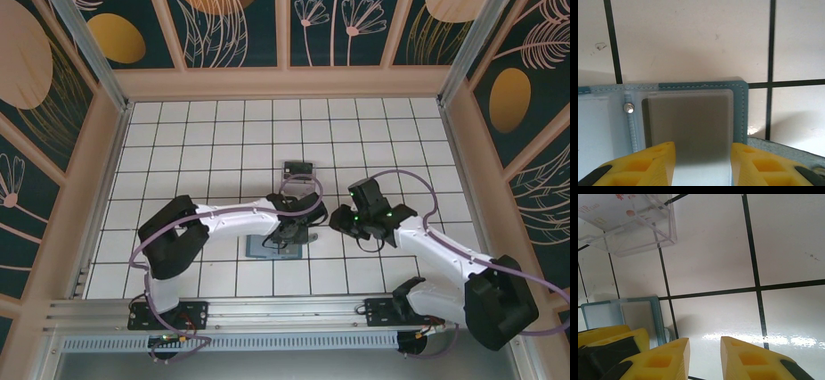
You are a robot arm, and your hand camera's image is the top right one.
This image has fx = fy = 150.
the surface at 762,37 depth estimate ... 9.7 centimeters
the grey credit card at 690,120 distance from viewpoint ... 10.2 centimeters
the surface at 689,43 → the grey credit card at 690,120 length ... 5.0 centimeters
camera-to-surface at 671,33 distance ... 9.4 centimeters
